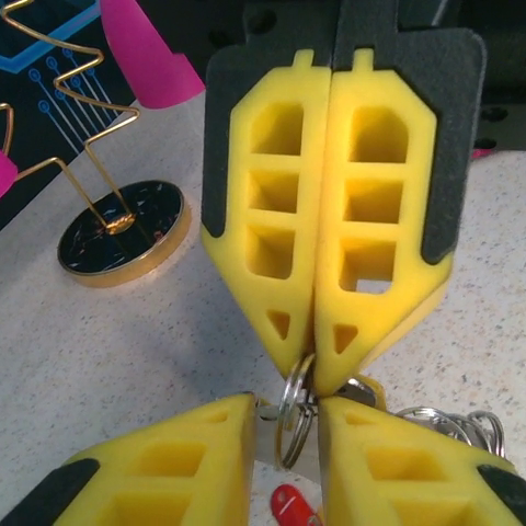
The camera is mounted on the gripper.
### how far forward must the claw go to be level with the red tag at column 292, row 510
About 0.090 m along the axis.

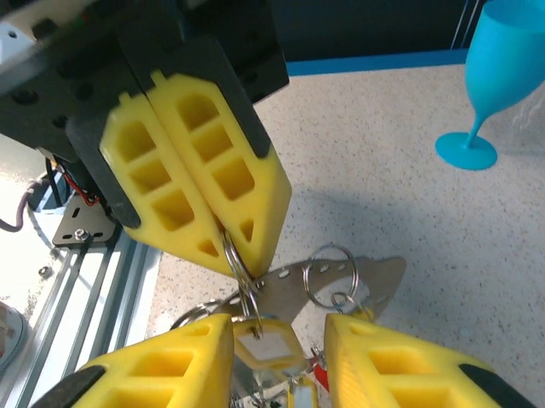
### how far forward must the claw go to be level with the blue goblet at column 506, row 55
About 0.266 m along the axis.

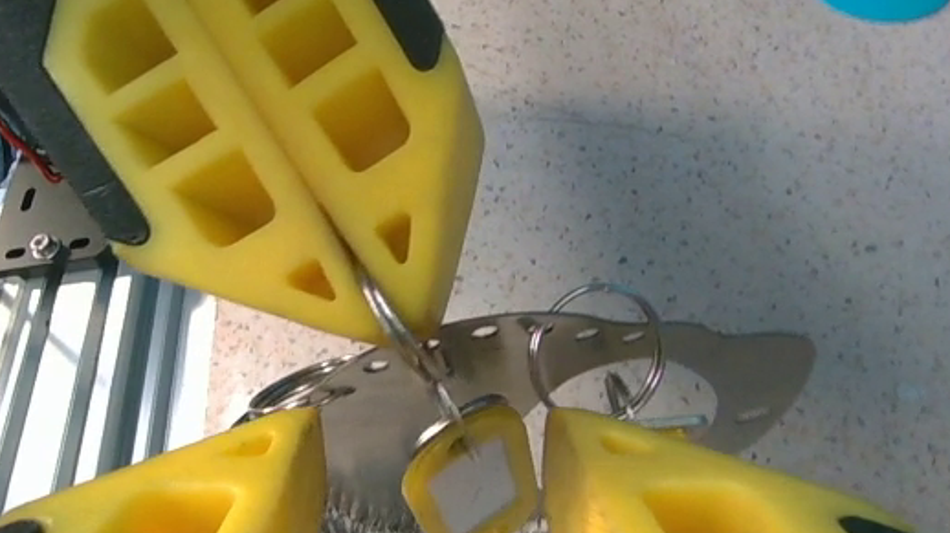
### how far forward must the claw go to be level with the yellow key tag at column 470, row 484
About 0.005 m along the axis.

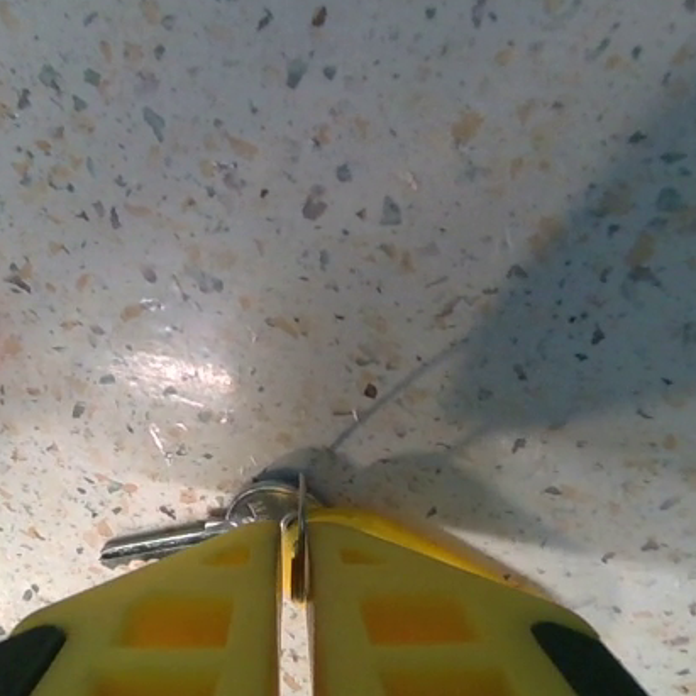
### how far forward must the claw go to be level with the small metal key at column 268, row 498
About 0.012 m along the axis.

